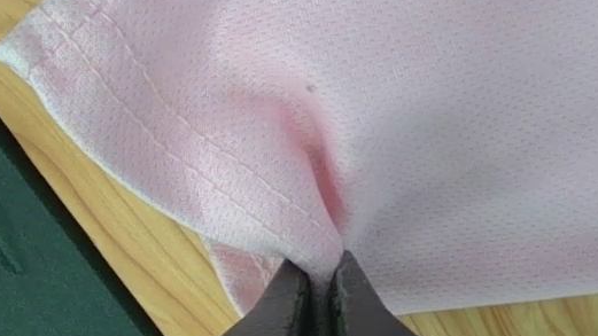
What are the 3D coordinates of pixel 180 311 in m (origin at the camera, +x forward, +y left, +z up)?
(0.167, 0.026, -0.032)

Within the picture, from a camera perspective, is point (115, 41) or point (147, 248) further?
point (147, 248)

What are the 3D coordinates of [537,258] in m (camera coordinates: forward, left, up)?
(0.142, -0.047, -0.018)

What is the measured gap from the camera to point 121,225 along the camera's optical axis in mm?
162

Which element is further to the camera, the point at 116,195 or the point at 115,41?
the point at 116,195

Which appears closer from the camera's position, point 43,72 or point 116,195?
point 43,72

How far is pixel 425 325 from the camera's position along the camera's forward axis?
0.158 meters

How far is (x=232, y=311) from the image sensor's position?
165mm

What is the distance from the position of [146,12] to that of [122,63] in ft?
0.034

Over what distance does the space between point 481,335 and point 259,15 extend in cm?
8.1

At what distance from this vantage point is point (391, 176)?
13.9cm

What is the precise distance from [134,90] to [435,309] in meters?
0.073

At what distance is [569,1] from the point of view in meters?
0.125

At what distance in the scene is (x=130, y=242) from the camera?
0.535ft

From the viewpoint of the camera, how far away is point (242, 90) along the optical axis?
0.450ft

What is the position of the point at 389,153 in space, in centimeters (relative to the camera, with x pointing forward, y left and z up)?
(13.8, -1.7, 0.3)

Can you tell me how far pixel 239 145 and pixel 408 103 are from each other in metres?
0.032

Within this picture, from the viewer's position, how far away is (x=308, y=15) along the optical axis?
131 mm

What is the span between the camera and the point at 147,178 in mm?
140
